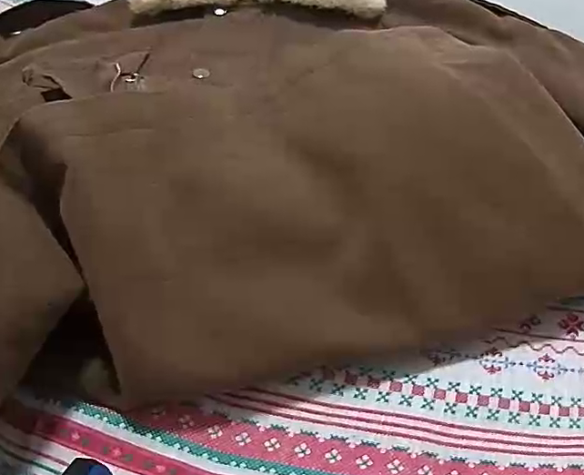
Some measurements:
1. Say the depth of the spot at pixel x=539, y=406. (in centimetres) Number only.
24.6
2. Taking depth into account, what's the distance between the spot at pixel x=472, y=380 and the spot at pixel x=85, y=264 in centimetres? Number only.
19.5
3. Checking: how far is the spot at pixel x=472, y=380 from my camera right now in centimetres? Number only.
25.8
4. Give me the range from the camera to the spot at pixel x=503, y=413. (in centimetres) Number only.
24.5
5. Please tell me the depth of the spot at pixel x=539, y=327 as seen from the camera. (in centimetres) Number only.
27.8
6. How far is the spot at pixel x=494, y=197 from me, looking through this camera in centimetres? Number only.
27.2
